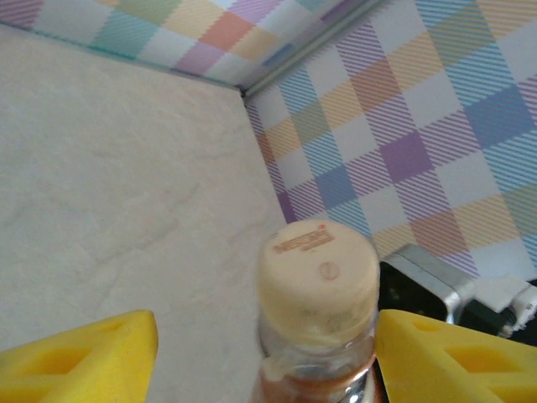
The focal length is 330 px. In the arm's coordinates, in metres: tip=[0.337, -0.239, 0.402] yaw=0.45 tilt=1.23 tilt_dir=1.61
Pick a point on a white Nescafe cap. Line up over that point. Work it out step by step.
White Nescafe cap: at (317, 280)
Going straight down, the gripper lands at: (266, 327)
Gap right in the image ≈ -0.007 m (measured in the arm's xy plane; from this camera angle, the point appears right of the landing spot)
Gap up in the image ≈ 0.006 m
Image right, in the arm's axes = (cos(yaw), sin(yaw)) = (cos(0.45), sin(0.45)) = (0.900, 0.435)
Image up, in the arm's axes = (-sin(yaw), cos(yaw)) = (-0.435, 0.900)
Move = gap right · image right + gap up · image up = -0.007 · (0.900, 0.435) + 0.006 · (-0.435, 0.900) = (-0.009, 0.002) m
Target = tip + move = (0.337, -0.239) + (-0.009, 0.002) = (0.328, -0.237) m
Distance to move = √((-0.009)² + 0.002²) = 0.009 m
Lined up before the move (within 0.02 m)? 0.009 < 0.02, so yes
